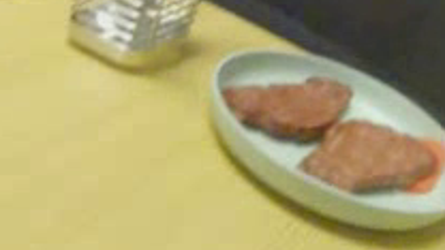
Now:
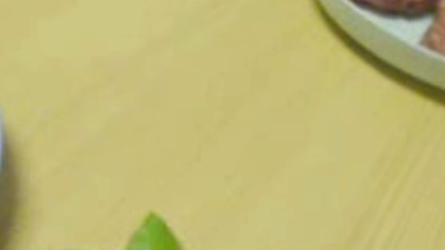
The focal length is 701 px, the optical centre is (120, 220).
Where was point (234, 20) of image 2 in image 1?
[131, 128]
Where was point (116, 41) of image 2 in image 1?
[19, 132]
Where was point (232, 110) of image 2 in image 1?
[107, 203]
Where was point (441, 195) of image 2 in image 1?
out of view
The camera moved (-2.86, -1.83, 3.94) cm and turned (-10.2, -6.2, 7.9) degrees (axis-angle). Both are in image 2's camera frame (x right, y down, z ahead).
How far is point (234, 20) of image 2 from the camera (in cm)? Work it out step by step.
In image 1: (131, 128)
Lens distortion: too large to triangulate
Depth ≈ 41.3 cm
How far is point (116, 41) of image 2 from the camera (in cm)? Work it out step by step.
In image 1: (19, 132)
Lens distortion: too large to triangulate
Depth ≈ 39.1 cm
